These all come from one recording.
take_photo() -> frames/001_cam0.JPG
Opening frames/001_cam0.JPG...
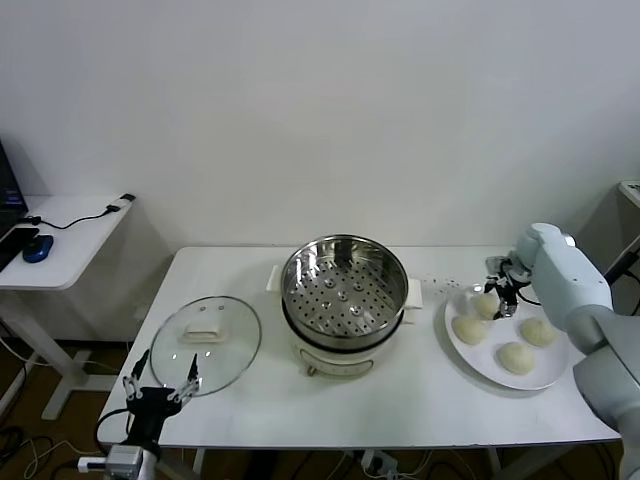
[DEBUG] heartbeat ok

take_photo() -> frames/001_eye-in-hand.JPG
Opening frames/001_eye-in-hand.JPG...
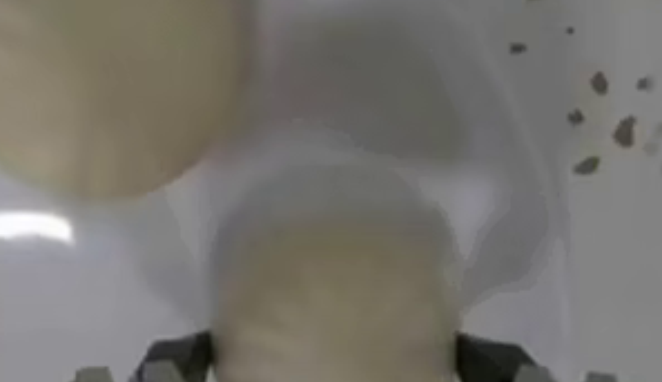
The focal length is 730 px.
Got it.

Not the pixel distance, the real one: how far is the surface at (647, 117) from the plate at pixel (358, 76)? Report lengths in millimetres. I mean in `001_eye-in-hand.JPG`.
106
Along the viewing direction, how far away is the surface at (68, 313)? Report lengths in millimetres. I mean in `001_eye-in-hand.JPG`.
230
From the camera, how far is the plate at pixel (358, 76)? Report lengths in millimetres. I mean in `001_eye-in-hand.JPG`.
233
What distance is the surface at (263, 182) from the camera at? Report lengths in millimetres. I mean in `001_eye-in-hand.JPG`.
253
